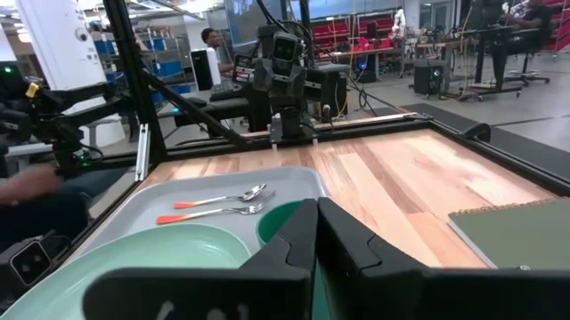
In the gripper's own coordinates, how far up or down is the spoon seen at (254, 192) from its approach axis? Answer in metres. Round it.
down by 0.19 metres
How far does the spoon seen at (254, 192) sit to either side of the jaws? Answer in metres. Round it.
left by 0.08 metres
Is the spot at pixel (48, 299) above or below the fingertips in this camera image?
below
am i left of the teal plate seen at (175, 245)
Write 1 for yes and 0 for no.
0
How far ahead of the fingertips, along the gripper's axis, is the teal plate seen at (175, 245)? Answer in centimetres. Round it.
approximately 23 centimetres
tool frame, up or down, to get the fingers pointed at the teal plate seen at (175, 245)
down
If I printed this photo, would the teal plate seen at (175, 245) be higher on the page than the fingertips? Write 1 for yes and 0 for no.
0
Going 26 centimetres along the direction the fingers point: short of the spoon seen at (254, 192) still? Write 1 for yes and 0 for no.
1
